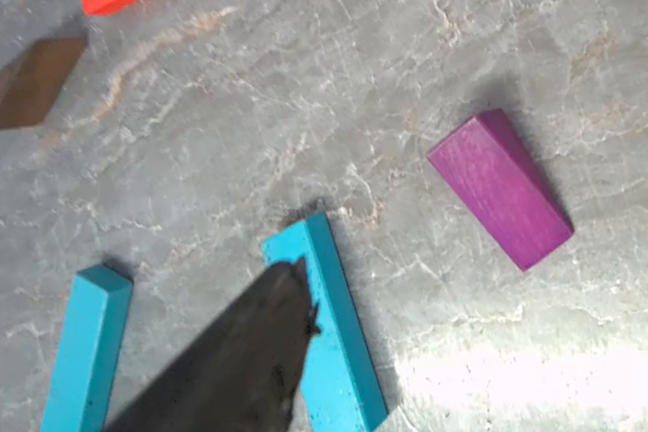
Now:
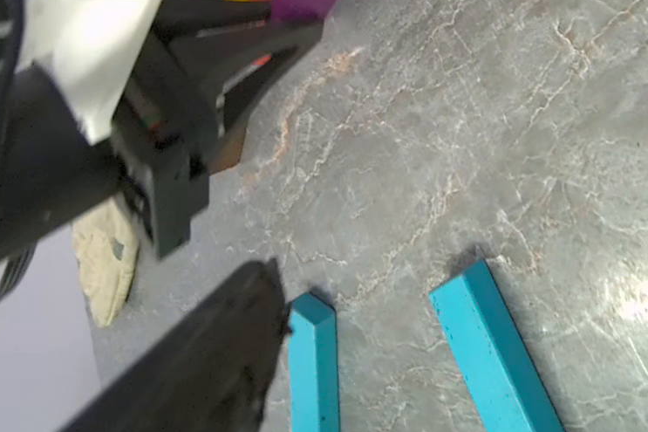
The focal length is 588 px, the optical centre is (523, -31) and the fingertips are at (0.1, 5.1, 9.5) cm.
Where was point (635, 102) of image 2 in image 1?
[492, 68]
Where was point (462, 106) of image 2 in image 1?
[332, 68]
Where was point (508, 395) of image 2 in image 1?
[329, 336]
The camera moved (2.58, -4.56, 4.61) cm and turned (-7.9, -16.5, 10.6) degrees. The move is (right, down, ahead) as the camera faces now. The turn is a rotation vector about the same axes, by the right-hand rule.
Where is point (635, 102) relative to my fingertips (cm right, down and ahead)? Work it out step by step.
Same point in image 1: (492, 68)
Lens distortion: small
Without the rotation = (492, 68) rotated by (7.9, 16.5, -10.6) degrees = (674, -24)
Shift in y = -24 − 102 = -126 px
Pixels from centre = -24 − (-31) = 7 px
Depth = (focal length × move down − pixels from centre × move ahead) ÷ shift = (588 × (-4.56) − 7 × 4.61) ÷ (-126) = (-2681.28 − 32.27) ÷ (-126) = -2713.55 ÷ (-126) = 21.5 cm
Right of the camera ≈ 4.1 cm
Down from the camera ≈ 4.5 cm
Offset = (right, down, depth) − fingertips = (4.1, 4.5, 21.5) − (0.1, 5.1, 9.5) = (4.0, -0.6, 12.0) cm
Would the fingertips close on that exact spot? no
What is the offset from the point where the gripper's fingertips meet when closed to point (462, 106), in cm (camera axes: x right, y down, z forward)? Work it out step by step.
Same point in image 1: (332, 68)
Lens distortion: small
Without the rotation = (332, 68) rotated by (7.9, 16.5, -10.6) degrees = (521, 0)
Shift in y = 0 − 106 = -106 px
Pixels from centre = 0 − (-31) = 31 px
Depth = (focal length × move down − pixels from centre × move ahead) ÷ shift = (588 × (-4.56) − 31 × 4.61) ÷ (-106) = (-2681.28 − 142.91) ÷ (-106) = -2824.19 ÷ (-106) = 26.6 cm
Right of the camera ≈ -2.8 cm
Down from the camera ≈ 5.8 cm
Offset = (right, down, depth) − fingertips = (-2.8, 5.8, 26.6) − (0.1, 5.1, 9.5) = (-2.9, 0.7, 17.1) cm
Would the fingertips close on that exact spot? no
